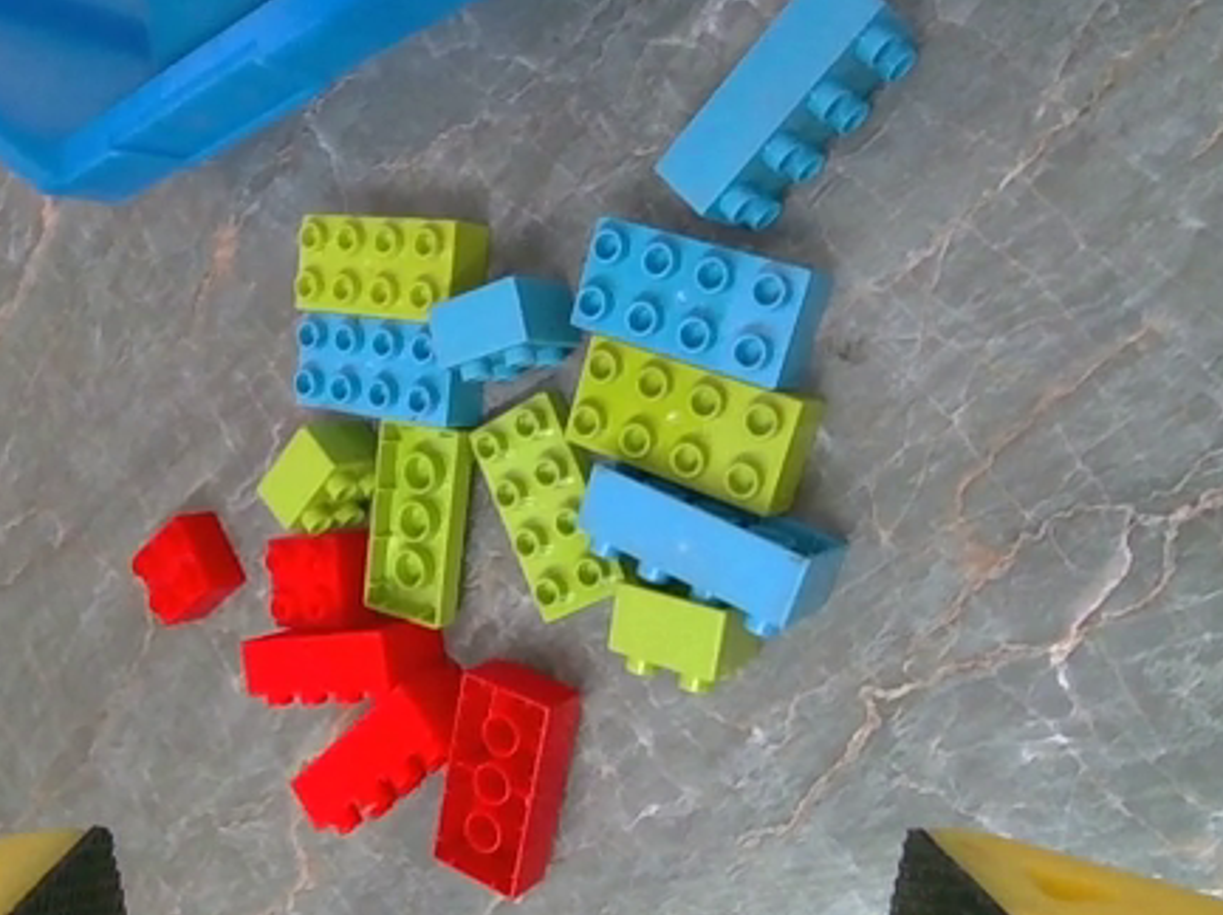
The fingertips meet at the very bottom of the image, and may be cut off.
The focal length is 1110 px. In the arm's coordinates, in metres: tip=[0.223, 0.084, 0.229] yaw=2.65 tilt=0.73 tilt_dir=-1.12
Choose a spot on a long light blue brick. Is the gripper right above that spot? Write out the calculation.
Long light blue brick: at (786, 88)
Going straight down, the gripper lands at: (1017, 569)
Offset right in the picture ≈ -0.048 m
Offset up in the picture ≈ 0.116 m
Picture right, in the arm's axes = (cos(yaw), sin(yaw)) = (cos(2.65), sin(2.65)) = (-0.882, 0.472)
Picture up, in the arm's axes = (-sin(yaw), cos(yaw)) = (-0.472, -0.882)
Move = offset right × picture right + offset up × picture up = -0.048 × (-0.882, 0.472) + 0.116 × (-0.472, -0.882) = (-0.012, -0.125) m
Target = tip + move = (0.223, 0.084) + (-0.012, -0.125) = (0.211, -0.041) m
Length of the move = √((-0.012)² + (-0.125)²) = 0.126 m
Lined up (within 0.02 m)? 0.126 ≥ 0.02, so no
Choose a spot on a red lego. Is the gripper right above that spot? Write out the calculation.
Red lego: at (509, 769)
Going straight down, the gripper lands at: (1017, 569)
Offset right in the picture ≈ -0.135 m
Offset up in the picture ≈ -0.069 m
Picture right, in the arm's axes = (cos(yaw), sin(yaw)) = (cos(2.65), sin(2.65)) = (-0.882, 0.472)
Picture up, in the arm's axes = (-sin(yaw), cos(yaw)) = (-0.472, -0.882)
Move = offset right × picture right + offset up × picture up = -0.135 × (-0.882, 0.472) + (-0.069) × (-0.472, -0.882) = (0.152, -0.003) m
Target = tip + move = (0.223, 0.084) + (0.152, -0.003) = (0.375, 0.081) m
Length of the move = √(0.152² + (-0.003)²) = 0.152 m
Lined up (within 0.02 m)? 0.152 ≥ 0.02, so no
